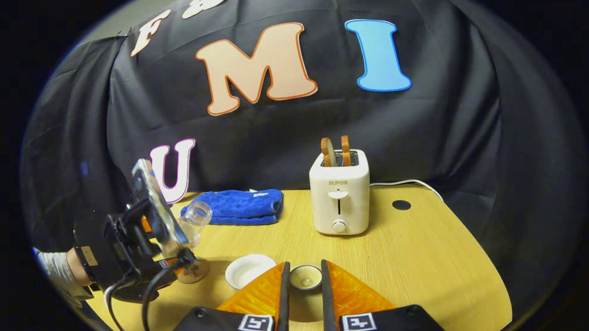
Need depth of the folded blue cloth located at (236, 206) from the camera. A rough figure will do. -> 56cm.
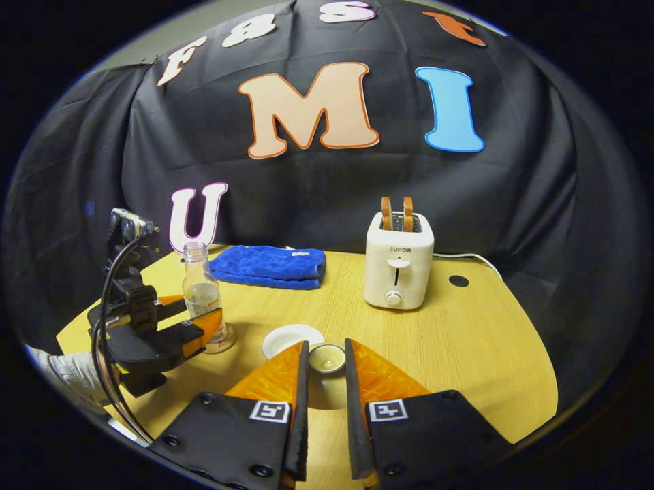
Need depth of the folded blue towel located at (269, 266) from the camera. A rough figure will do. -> 57cm.
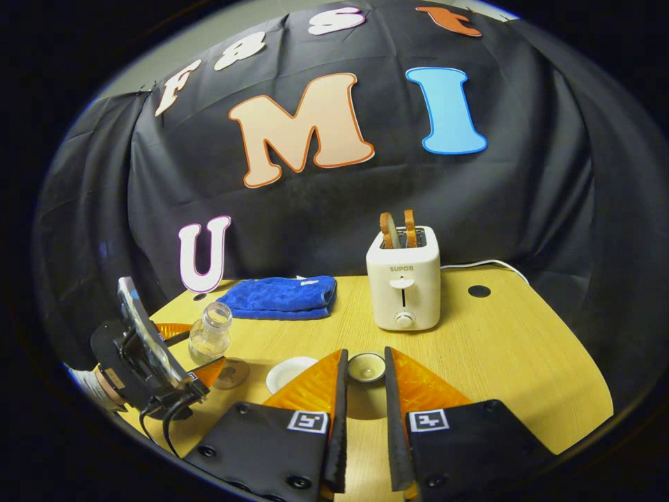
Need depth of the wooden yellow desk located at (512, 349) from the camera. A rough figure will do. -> 24cm.
